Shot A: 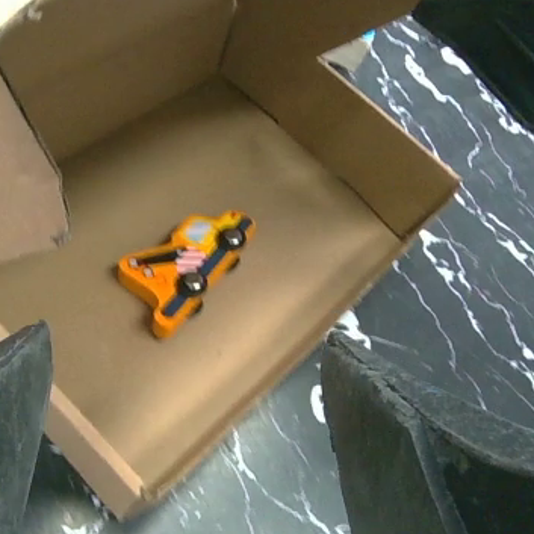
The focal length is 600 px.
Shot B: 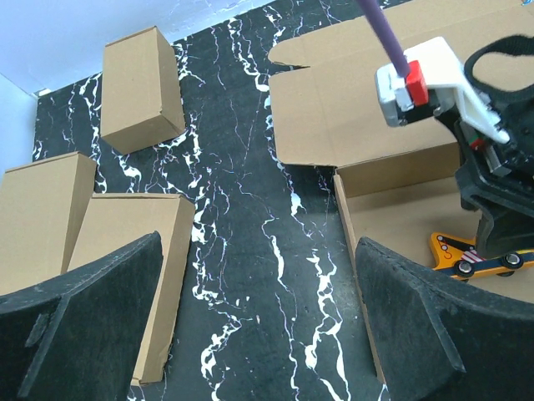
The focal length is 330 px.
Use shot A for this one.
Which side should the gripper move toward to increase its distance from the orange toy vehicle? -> right
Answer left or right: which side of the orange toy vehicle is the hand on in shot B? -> left
